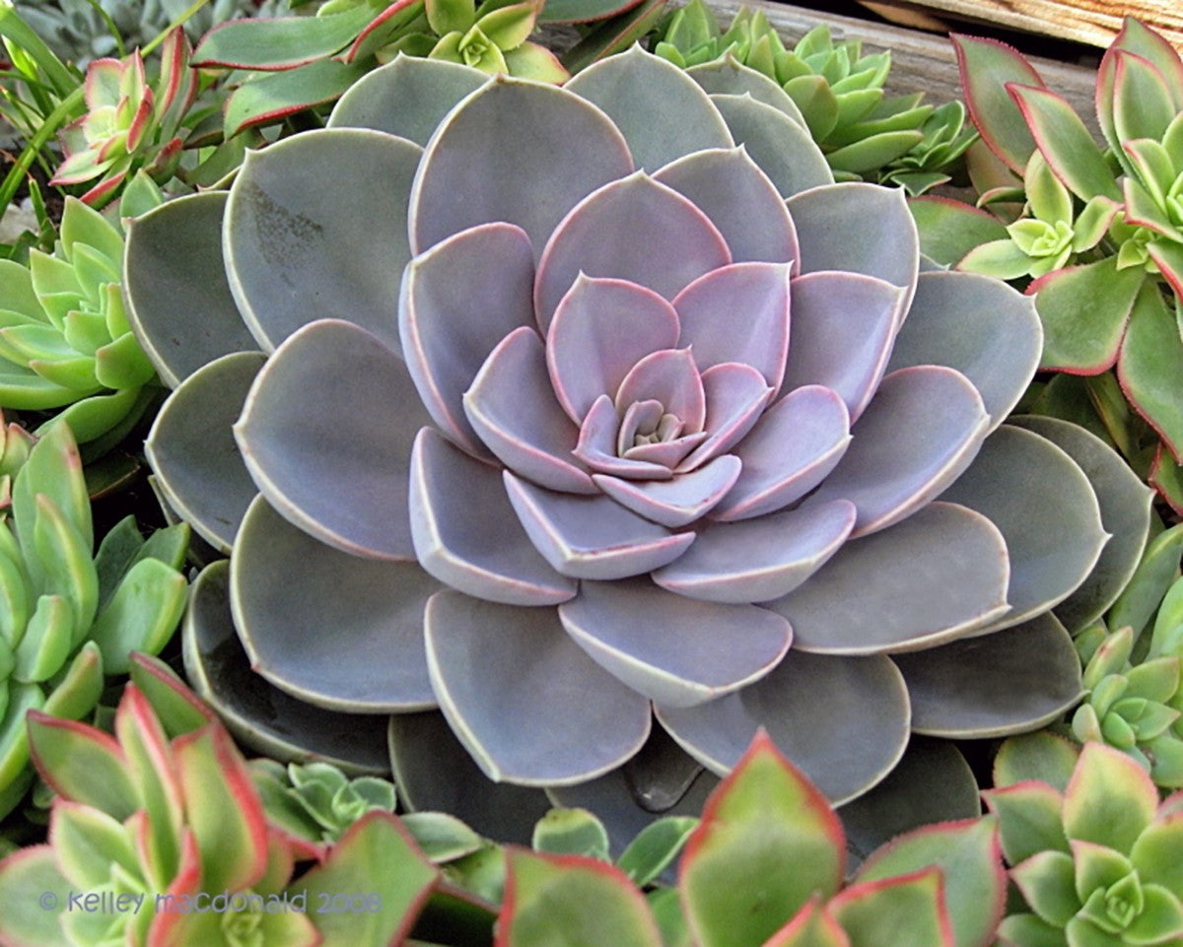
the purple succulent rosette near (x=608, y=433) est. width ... 216 mm
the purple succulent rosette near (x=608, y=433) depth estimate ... 371 mm
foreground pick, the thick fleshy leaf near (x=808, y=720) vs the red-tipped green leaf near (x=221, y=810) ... the red-tipped green leaf
